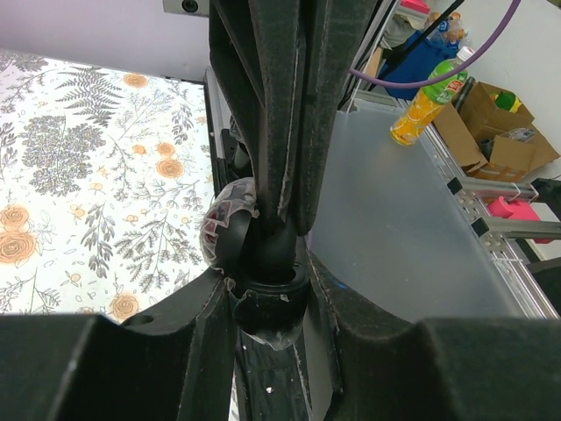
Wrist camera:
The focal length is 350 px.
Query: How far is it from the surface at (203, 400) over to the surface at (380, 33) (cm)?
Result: 75.4 centimeters
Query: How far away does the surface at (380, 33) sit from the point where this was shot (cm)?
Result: 67.1 centimeters
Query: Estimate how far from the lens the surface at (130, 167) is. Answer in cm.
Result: 49.5 centimeters
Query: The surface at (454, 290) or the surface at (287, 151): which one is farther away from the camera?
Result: the surface at (454, 290)
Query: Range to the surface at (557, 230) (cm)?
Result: 74.0 centimeters
